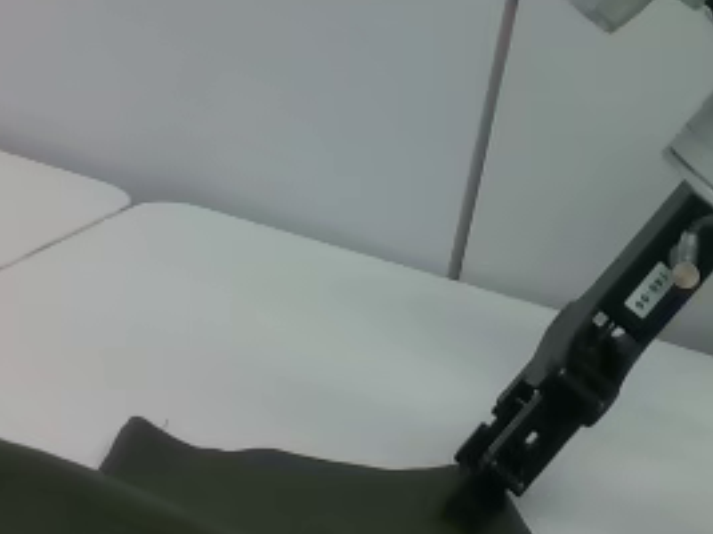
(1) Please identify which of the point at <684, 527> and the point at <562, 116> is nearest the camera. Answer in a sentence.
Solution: I'd say the point at <684, 527>.
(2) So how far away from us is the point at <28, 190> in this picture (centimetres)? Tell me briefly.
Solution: 89.9 cm.
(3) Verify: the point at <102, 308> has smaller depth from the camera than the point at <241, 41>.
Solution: yes
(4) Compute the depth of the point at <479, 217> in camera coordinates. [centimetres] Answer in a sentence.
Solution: The depth is 88.7 cm.
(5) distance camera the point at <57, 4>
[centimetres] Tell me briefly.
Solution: 92.9 cm, roughly.
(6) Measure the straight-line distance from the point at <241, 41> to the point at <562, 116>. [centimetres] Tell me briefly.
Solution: Close to 18.4 cm.
